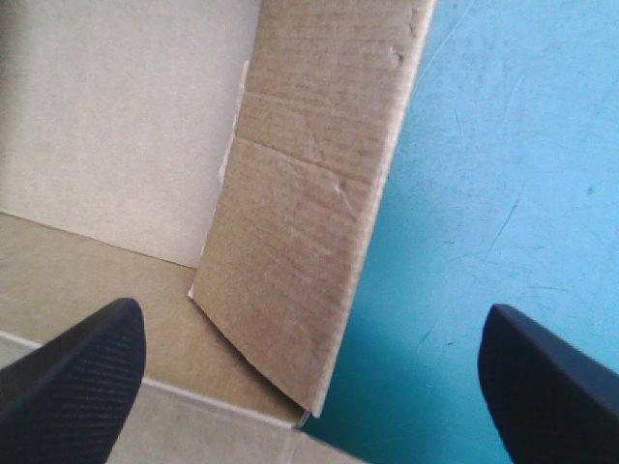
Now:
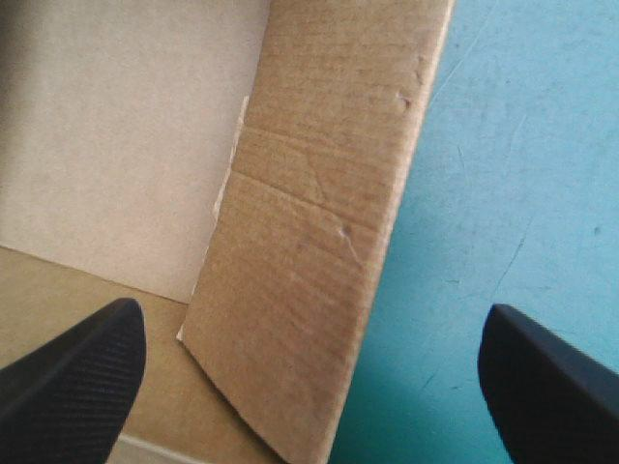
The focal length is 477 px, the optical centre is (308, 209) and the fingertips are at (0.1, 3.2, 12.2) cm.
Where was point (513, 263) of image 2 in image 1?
[507, 224]
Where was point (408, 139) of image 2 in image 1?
[401, 94]
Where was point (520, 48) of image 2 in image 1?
[519, 7]
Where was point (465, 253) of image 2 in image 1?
[460, 215]
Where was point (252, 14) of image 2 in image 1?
out of view
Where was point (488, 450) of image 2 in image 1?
[481, 402]
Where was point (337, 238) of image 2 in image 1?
[334, 194]
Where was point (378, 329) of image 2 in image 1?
[376, 289]
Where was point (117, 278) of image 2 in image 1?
[122, 244]
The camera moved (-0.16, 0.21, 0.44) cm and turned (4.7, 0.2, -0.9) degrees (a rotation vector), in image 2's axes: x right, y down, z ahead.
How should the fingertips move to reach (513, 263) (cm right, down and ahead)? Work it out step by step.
In image 1: (507, 224)
Lens distortion: small
With the camera's turn undone = (507, 224) rotated by (-4.7, -0.2, 0.9) degrees = (506, 266)
Disparity in x = 506 − 513 = -7 px, too small to triangulate
Depth ≈ 24.2 cm
Right of the camera = (x − centre x) × depth ÷ focal length = (513 − 308) × 24.2 ÷ 477 = 10.4 cm
Down from the camera = (y − centre y) × depth ÷ focal length = (263 − 209) × 24.2 ÷ 477 = 2.7 cm
Offset = (right, down, depth) − fingertips = (10.4, 2.7, 24.2) − (0.1, 3.2, 12.2) = (10.3, -0.5, 12.0) cm
Is that point where the fingertips would close? no
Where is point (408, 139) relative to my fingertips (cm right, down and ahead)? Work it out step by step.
In image 1: (401, 94)
Lens distortion: too large to triangulate
Depth ≈ 13.8 cm
Right of the camera = (x − centre x) × depth ÷ focal length = (408 − 308) × 13.8 ÷ 477 = 2.9 cm
Down from the camera = (y − centre y) × depth ÷ focal length = (139 − 209) × 13.8 ÷ 477 = -2.0 cm
Offset = (right, down, depth) − fingertips = (2.9, -2.0, 13.8) − (0.1, 3.2, 12.2) = (2.8, -5.2, 1.6) cm
Is that point where the fingertips would close? no
